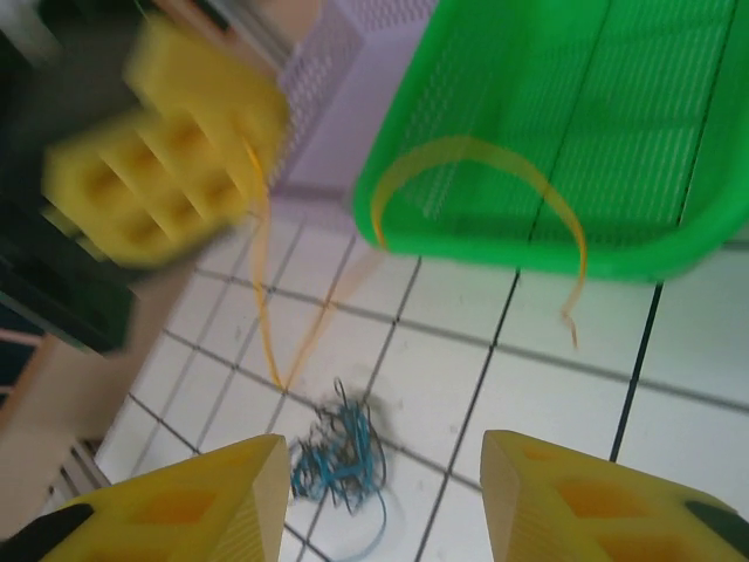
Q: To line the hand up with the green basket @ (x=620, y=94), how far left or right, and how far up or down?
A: Right by 8.0 in, up by 1.8 in.
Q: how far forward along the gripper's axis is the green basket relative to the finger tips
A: 13.6 in.
